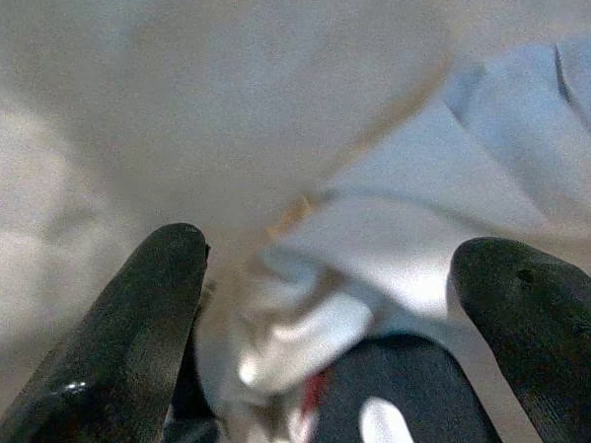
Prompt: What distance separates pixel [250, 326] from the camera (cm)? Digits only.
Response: 13.2

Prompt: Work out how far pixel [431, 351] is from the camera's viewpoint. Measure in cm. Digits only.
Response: 11.2

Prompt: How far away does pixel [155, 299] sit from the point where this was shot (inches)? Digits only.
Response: 2.8

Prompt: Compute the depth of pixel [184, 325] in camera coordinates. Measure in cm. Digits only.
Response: 8.1

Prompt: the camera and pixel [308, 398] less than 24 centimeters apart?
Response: yes

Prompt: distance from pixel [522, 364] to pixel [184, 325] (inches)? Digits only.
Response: 2.6

